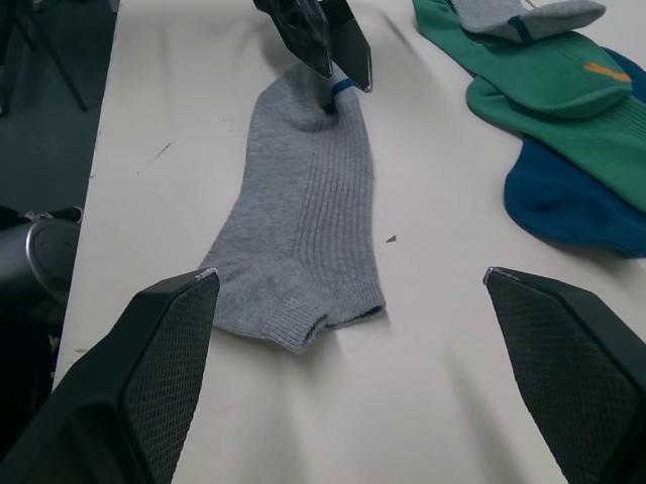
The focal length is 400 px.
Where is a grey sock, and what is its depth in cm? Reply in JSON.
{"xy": [543, 19], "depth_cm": 28.8}
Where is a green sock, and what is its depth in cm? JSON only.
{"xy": [561, 76], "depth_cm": 27.8}
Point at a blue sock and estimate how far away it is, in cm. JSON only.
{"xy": [555, 201], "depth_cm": 22.6}
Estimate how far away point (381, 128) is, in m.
0.270
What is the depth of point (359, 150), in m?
0.247
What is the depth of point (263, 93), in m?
0.277
